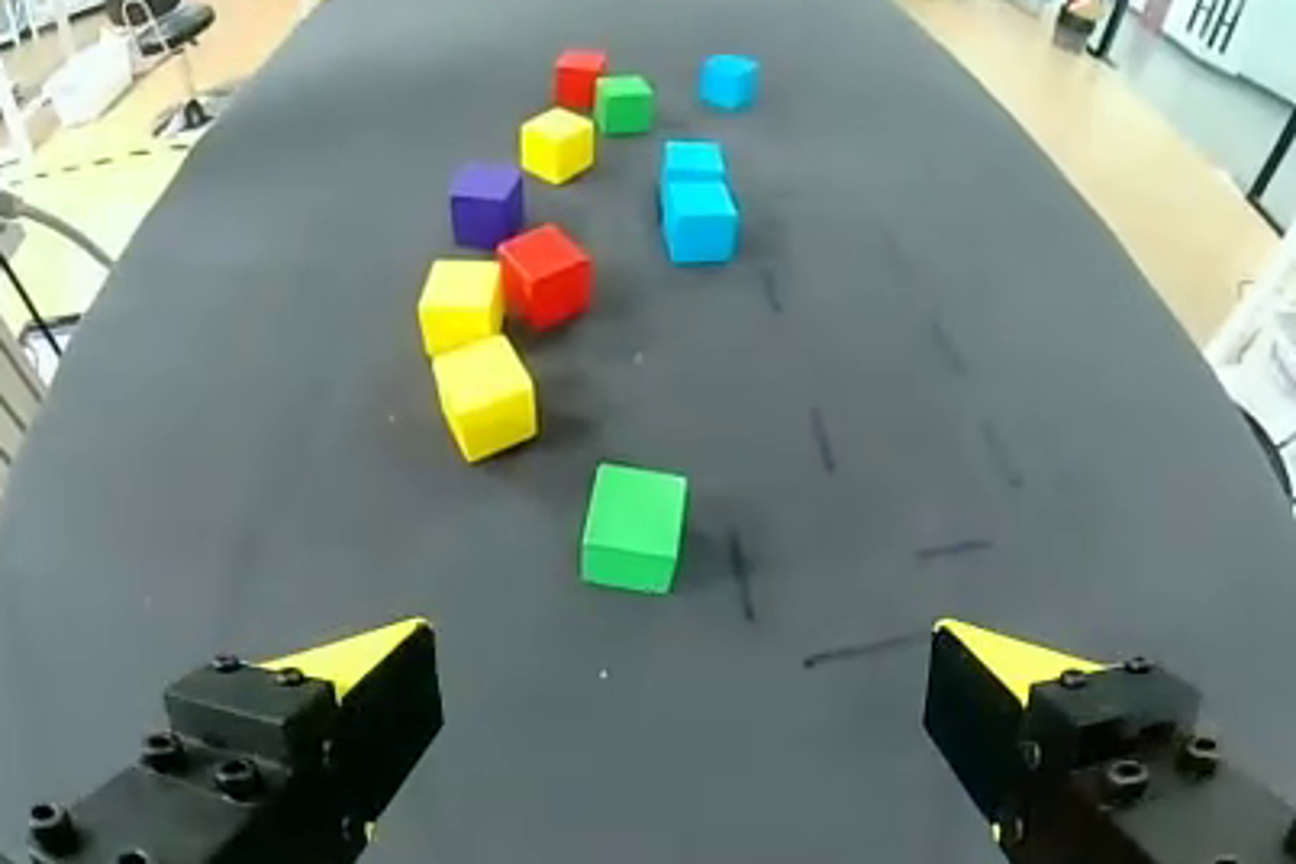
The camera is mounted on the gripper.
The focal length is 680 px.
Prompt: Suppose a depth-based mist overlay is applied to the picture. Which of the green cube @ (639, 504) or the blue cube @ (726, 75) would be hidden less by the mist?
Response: the green cube

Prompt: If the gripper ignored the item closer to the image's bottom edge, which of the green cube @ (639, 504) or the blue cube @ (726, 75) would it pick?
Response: the blue cube

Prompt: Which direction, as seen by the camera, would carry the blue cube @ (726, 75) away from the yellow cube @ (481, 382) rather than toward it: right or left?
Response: right

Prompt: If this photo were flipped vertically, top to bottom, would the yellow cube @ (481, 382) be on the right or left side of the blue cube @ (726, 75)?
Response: left

